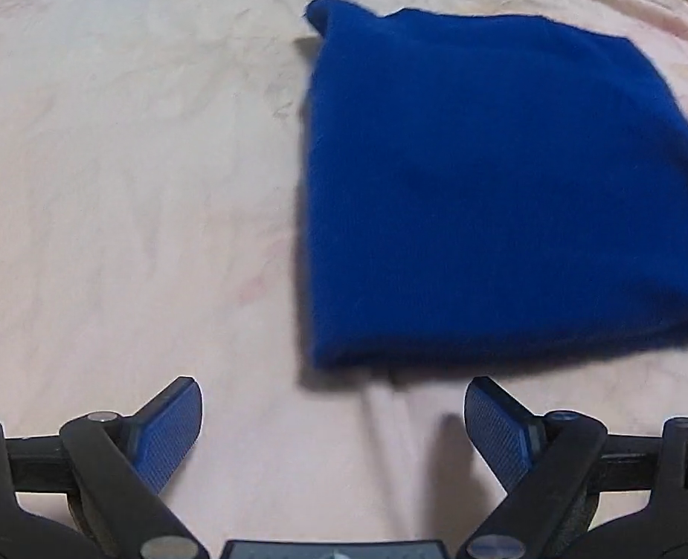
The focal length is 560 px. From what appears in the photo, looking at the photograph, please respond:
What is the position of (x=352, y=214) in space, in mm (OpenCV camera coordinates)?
(3, -24, 205)

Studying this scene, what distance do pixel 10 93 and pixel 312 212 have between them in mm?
270

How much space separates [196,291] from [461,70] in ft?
0.597

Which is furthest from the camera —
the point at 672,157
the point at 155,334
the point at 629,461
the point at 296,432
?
the point at 672,157

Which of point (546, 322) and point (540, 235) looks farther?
point (540, 235)

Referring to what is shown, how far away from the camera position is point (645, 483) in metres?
0.090

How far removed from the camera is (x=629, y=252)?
0.645 ft

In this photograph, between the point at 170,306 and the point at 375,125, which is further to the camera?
the point at 375,125

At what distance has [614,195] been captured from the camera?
0.221 metres

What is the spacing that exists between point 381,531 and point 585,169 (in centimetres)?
17.6

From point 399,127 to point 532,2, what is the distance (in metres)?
0.332

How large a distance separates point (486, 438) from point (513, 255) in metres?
0.085

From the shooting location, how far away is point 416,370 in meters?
0.186

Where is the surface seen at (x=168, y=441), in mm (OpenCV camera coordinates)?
(-39, 37, 118)

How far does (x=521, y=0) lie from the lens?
0.464 metres

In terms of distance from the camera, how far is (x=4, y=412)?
0.163 meters

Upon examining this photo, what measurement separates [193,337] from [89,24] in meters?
0.370

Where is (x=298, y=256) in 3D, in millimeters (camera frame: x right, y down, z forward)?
(-18, -9, 224)

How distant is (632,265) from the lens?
0.186 metres

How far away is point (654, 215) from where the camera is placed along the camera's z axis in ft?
0.710

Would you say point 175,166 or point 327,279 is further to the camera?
point 175,166

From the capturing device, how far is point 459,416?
6.86 inches

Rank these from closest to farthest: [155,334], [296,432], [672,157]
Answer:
1. [296,432]
2. [155,334]
3. [672,157]
